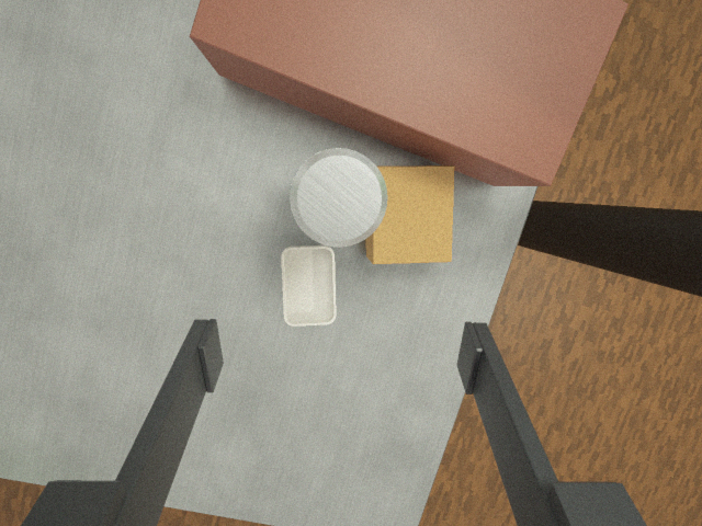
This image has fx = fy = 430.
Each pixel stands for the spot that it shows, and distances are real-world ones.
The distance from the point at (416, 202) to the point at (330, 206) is 0.117 meters.
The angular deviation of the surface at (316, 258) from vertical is 90 deg.
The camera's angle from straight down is 12 deg.
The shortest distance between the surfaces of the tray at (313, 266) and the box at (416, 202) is 0.028 meters.
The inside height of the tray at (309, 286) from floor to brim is 0.008 meters.
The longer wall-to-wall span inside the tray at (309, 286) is 0.064 meters.
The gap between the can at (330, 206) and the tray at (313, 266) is 0.016 meters.
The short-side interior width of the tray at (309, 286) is 0.041 meters.
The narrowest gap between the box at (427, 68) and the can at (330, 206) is 0.030 meters.
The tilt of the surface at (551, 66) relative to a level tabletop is 0 deg.
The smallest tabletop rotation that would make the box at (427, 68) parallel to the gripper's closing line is 20 deg.
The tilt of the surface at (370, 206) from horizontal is 0 deg.
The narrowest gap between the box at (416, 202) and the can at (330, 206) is 0.006 meters.
